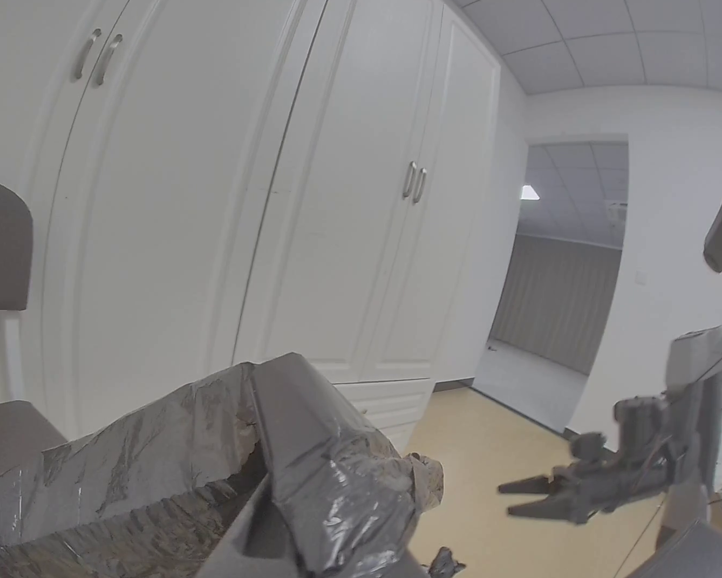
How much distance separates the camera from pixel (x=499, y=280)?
Somewhere near 2.515 m.
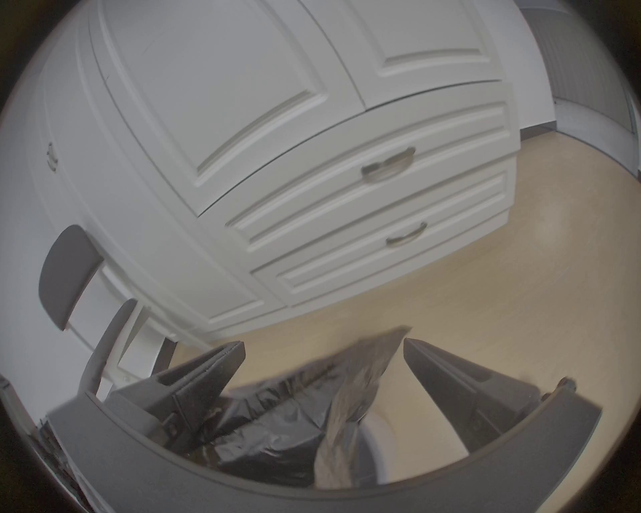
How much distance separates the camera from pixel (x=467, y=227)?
Somewhere near 0.393 m.
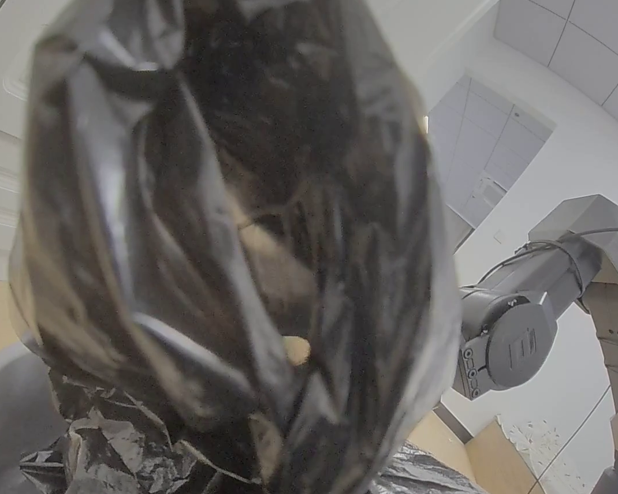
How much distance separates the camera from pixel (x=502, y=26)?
Somewhere near 2.111 m.
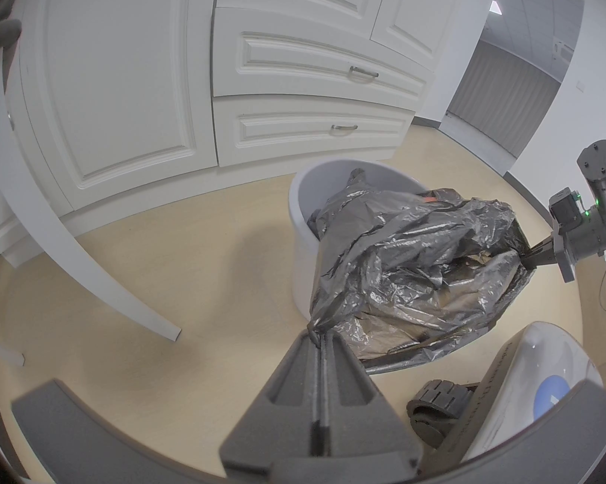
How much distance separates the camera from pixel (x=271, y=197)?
Somewhere near 0.546 m.
